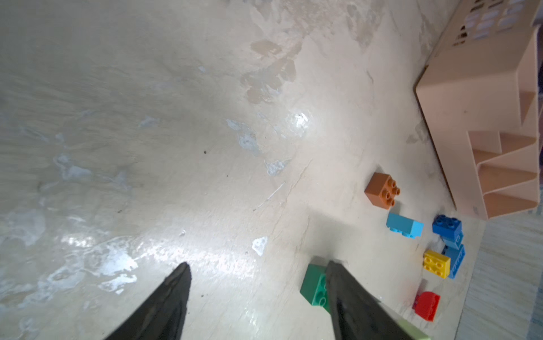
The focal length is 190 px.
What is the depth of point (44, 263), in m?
0.105
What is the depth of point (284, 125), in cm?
17.2
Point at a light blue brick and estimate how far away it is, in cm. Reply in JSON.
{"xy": [400, 224], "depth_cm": 26.2}
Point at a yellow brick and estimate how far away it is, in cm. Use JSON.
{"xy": [436, 261], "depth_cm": 33.8}
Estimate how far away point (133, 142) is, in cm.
11.9
